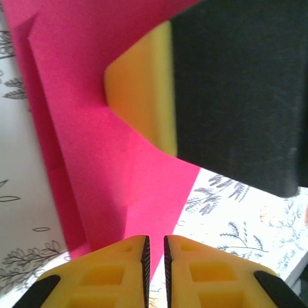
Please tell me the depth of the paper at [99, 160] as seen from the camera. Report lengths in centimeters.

Approximately 9.9 cm.

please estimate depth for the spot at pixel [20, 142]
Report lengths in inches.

Roughly 3.2 in.

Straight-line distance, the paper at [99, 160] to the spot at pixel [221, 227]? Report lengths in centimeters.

Approximately 10.2 cm.

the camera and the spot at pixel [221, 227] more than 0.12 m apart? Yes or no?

Yes.

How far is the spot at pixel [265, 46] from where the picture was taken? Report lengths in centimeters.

It's roughly 5.6 cm from the lens.

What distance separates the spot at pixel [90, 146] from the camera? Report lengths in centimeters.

It's 9.6 cm away.

